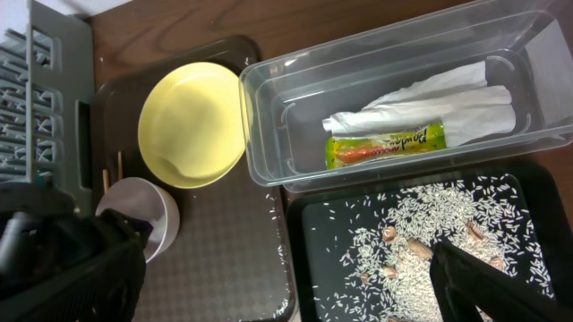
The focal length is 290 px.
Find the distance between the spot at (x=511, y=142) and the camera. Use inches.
10.4
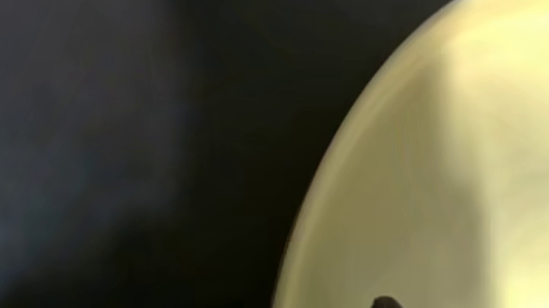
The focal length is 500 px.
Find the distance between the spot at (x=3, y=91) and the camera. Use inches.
3.3
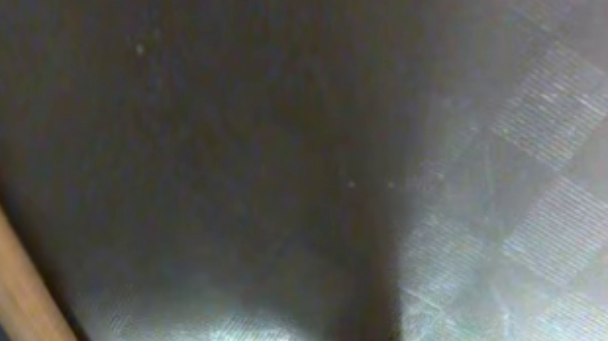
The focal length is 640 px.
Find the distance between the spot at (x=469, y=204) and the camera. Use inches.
3.3
